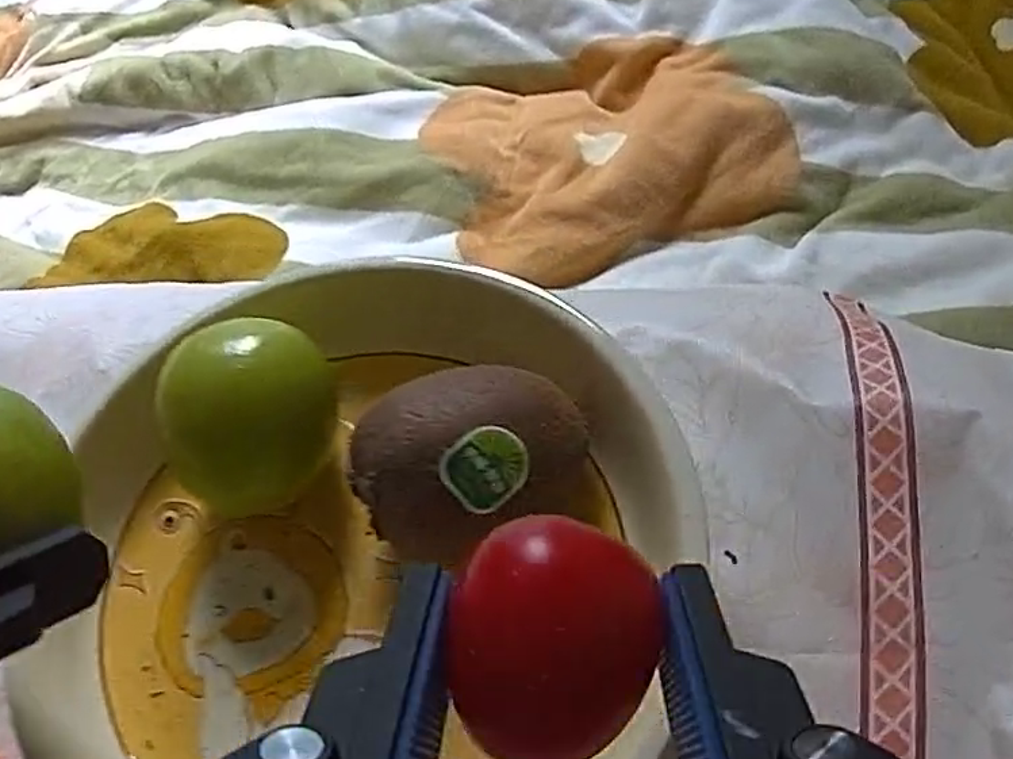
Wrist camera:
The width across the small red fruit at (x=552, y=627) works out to 2.9 cm.
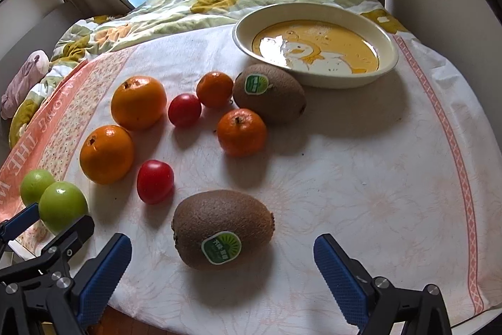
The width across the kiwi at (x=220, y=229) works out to 6.0 cm.
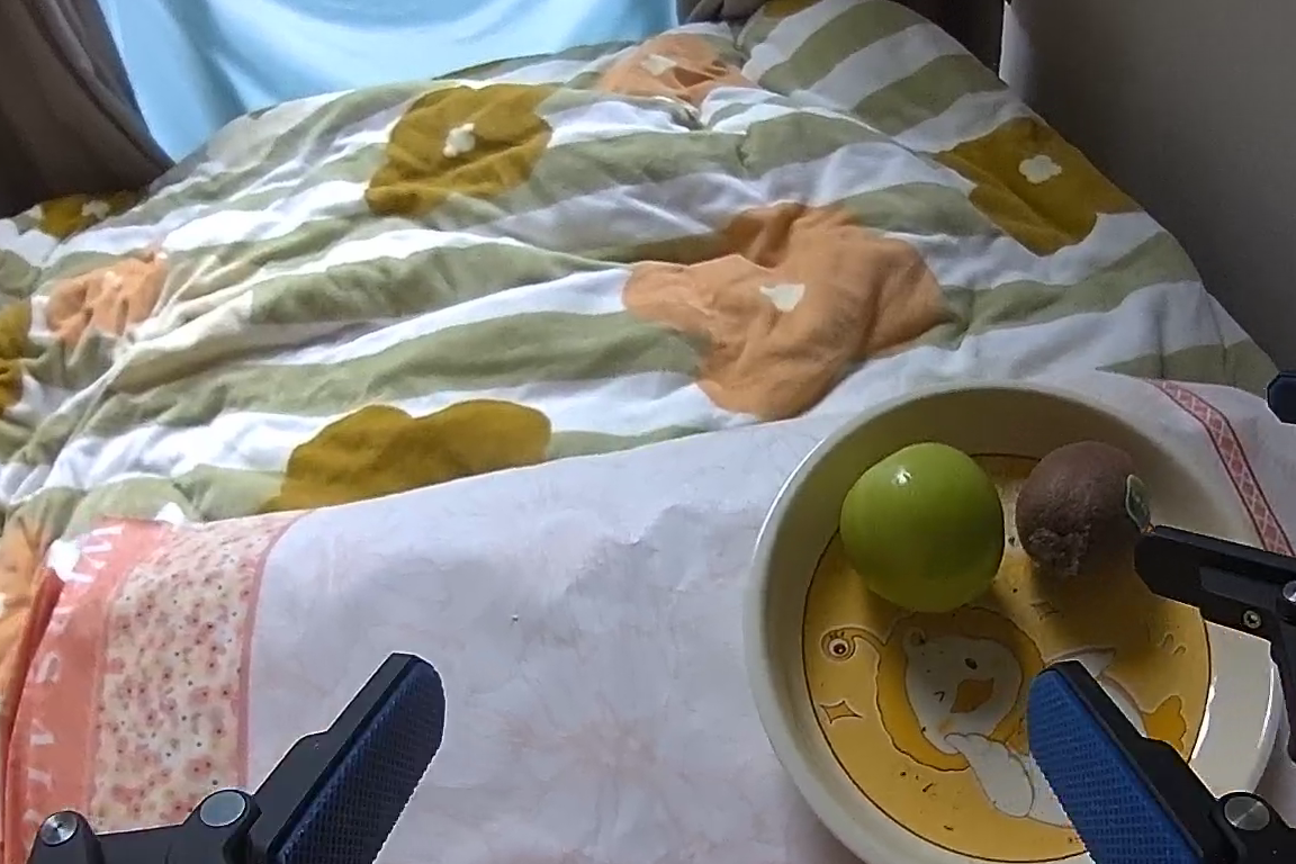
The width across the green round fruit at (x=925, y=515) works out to 5.4 cm.
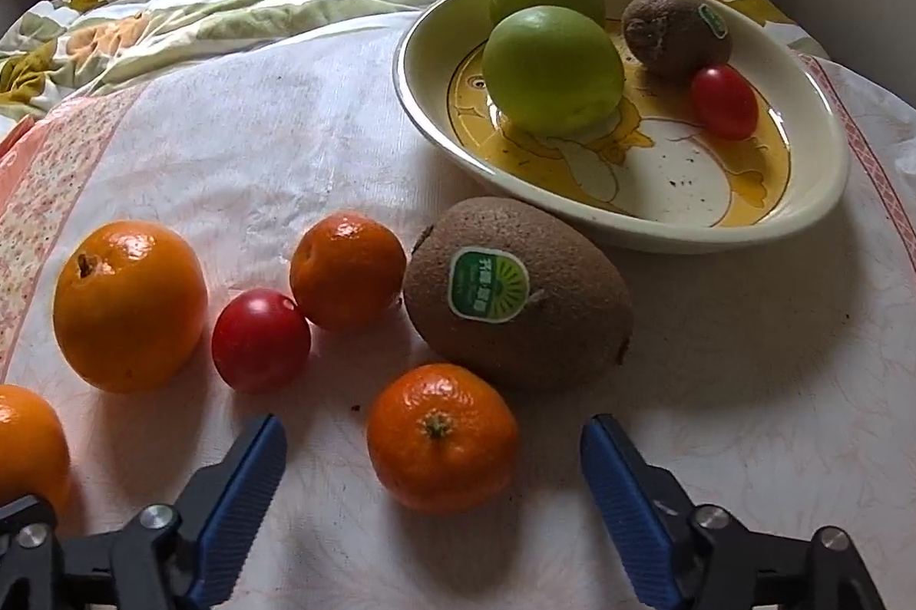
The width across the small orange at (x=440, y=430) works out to 3.6 cm.
